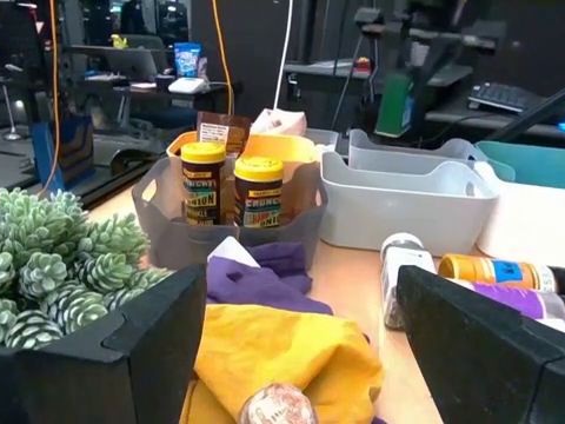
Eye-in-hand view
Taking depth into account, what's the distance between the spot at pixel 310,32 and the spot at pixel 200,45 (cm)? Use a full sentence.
The distance from the spot at pixel 310,32 to the spot at pixel 200,45 is 172.4 cm.
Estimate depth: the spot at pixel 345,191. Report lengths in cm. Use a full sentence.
The range from the camera to the spot at pixel 345,191 is 43.0 cm.
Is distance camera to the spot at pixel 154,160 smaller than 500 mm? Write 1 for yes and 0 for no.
0
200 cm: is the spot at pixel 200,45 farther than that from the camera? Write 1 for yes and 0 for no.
1
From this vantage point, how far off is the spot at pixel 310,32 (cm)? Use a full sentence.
The spot at pixel 310,32 sits 113.0 cm from the camera.
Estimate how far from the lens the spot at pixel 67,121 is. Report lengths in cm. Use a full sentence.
The z-distance from the camera to the spot at pixel 67,121 is 260.2 cm.
